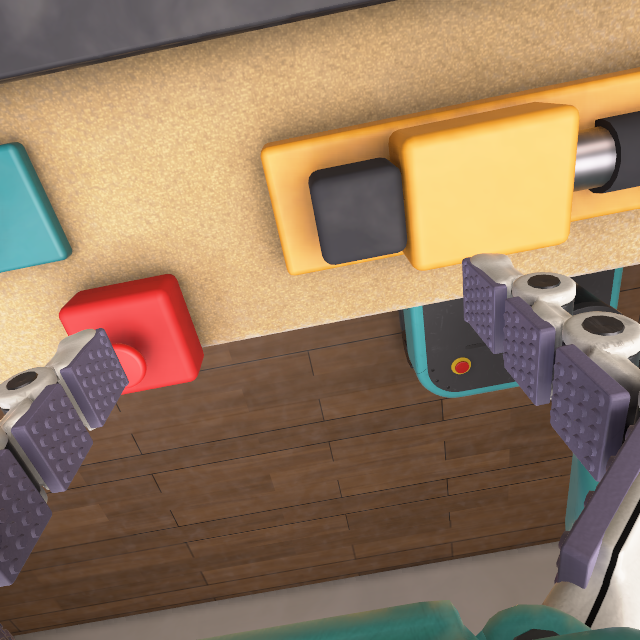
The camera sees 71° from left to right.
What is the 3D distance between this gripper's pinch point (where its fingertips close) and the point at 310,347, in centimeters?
115.8

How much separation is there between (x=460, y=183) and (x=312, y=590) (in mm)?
1930

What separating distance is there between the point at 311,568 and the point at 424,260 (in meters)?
1.803

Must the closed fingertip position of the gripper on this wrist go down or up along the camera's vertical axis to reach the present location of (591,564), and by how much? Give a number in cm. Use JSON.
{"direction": "down", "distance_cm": 3.0}

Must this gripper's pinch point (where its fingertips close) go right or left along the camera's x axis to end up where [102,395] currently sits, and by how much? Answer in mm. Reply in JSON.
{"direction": "left", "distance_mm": 56}

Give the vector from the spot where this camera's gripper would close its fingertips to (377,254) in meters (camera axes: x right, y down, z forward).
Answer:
(0.050, -0.046, 0.159)

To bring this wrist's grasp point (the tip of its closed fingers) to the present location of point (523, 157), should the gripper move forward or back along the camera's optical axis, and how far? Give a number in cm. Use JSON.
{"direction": "forward", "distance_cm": 12.8}

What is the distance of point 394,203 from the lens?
0.956 feet

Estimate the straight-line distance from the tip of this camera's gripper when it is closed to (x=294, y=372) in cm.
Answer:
120.4

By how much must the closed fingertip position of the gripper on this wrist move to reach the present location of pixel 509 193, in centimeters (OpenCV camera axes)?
(13.2, -8.2, 13.8)

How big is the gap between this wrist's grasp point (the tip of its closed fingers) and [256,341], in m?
1.148

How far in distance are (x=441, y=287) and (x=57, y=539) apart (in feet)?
5.895

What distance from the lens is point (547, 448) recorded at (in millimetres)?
1556

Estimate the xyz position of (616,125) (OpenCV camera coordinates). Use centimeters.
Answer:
(19.9, -13.1, 30.2)

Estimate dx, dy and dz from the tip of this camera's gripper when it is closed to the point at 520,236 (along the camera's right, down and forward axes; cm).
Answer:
(14.5, -5.7, 15.3)

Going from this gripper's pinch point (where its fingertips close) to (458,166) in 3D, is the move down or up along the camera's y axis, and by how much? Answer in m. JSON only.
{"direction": "up", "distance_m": 0.096}

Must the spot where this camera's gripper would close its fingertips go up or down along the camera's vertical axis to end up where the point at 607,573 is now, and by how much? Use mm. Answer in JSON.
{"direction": "down", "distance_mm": 32}

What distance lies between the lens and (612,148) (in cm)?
30.4

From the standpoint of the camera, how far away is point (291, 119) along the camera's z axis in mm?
337

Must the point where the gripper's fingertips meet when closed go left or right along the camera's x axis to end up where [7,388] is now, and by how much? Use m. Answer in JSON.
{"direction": "left", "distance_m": 0.072}
